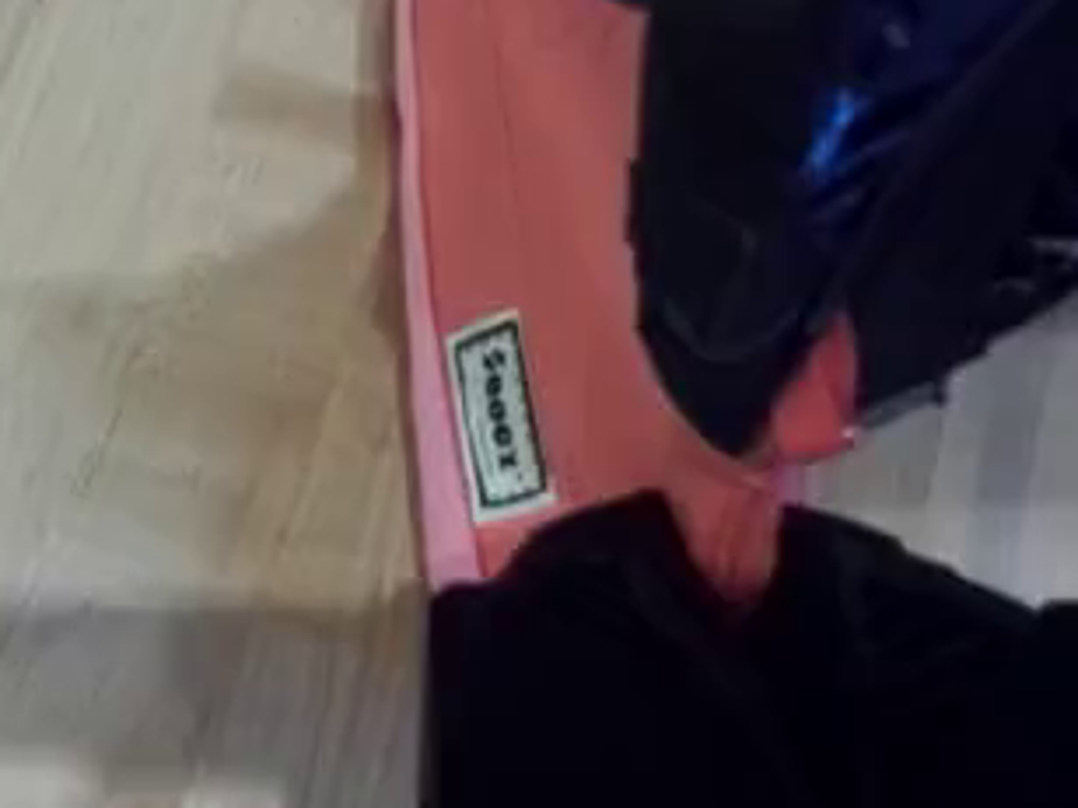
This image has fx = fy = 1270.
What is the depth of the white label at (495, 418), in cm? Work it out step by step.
True size ~ 3.2 cm
Endpoints: (476, 323), (514, 512)
Size in pixels = sqrt((514 - 476)**2 + (512 - 323)**2) = 193 px
Depth = focal length * true size / size in pixels = 1270 * 3.2 / 193 = 21.1 cm
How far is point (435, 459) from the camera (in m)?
0.220
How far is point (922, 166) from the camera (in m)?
0.133
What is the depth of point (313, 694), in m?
0.261
